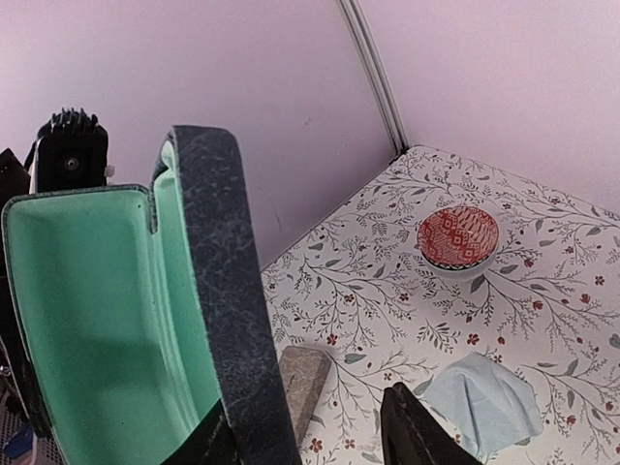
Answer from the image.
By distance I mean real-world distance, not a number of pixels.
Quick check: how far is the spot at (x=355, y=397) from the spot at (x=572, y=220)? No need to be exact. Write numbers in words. Forty-four centimetres
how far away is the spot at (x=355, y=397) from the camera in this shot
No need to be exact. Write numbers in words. Forty centimetres
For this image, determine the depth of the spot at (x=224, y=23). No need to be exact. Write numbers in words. Forty-eight centimetres
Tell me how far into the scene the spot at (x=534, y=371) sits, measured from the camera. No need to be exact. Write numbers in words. Thirty-two centimetres
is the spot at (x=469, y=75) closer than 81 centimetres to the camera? Yes
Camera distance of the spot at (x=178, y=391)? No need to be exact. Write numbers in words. Eleven centimetres
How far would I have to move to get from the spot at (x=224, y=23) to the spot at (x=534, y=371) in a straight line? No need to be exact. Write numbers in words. Seventy centimetres
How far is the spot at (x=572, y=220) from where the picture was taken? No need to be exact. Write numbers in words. Forty-three centimetres
